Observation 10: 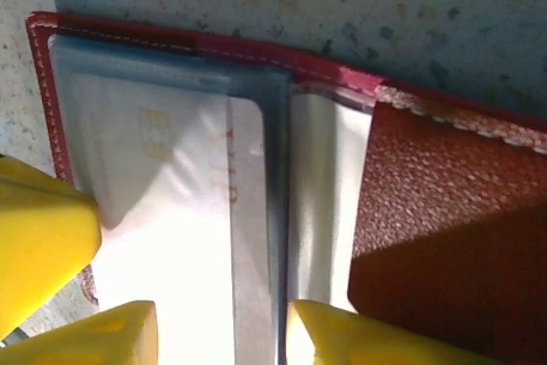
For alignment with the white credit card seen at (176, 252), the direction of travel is left.
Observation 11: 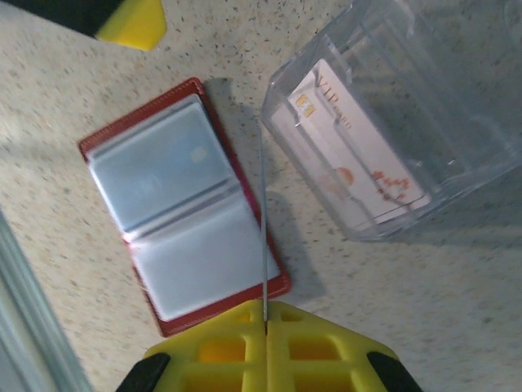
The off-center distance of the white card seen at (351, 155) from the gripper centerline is 4.7 cm to the right.
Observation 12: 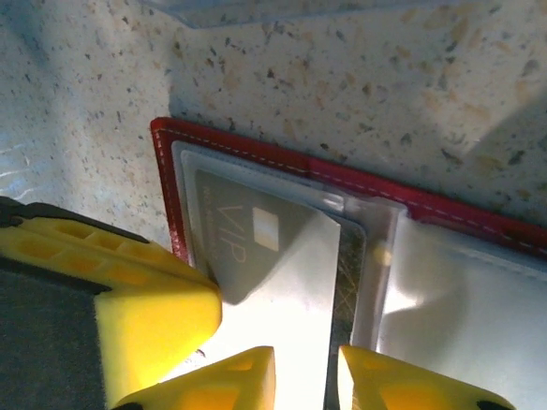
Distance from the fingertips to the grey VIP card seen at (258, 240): 3.5 cm.
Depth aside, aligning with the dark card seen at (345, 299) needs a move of 0.9 cm to the right and 1.7 cm up.
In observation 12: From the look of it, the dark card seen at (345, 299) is 8.9 cm from the camera.
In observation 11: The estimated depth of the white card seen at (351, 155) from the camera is 17.4 cm.
